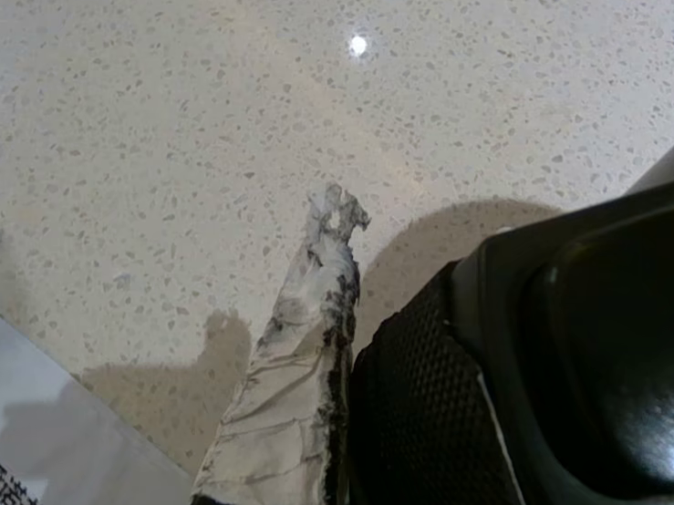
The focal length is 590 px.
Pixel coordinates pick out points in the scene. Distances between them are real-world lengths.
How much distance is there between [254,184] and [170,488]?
12.9 cm

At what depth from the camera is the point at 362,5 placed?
293mm

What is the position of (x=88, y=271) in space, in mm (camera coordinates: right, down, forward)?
(-104, 8, 253)

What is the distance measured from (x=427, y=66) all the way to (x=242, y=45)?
88 mm

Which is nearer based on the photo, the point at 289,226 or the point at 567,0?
the point at 289,226

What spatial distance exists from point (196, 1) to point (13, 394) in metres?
0.197

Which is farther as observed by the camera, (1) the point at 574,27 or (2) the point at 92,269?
(1) the point at 574,27

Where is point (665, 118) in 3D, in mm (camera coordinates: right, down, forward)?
(153, -62, 269)

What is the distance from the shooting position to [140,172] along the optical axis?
0.874 ft

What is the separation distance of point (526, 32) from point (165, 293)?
0.208 metres

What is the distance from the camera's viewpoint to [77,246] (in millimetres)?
256

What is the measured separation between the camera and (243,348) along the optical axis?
0.782 feet

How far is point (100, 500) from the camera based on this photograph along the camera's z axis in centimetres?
22.1

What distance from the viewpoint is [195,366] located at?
0.778 feet

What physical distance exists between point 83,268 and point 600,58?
0.255 m

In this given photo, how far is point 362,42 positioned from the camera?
28.6 centimetres

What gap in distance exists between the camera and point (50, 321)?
246 mm

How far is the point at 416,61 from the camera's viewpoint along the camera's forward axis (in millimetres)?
282

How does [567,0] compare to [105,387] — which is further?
[567,0]

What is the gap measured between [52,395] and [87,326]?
0.097 feet

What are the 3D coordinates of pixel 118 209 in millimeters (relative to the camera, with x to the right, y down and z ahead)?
(-94, -18, 261)
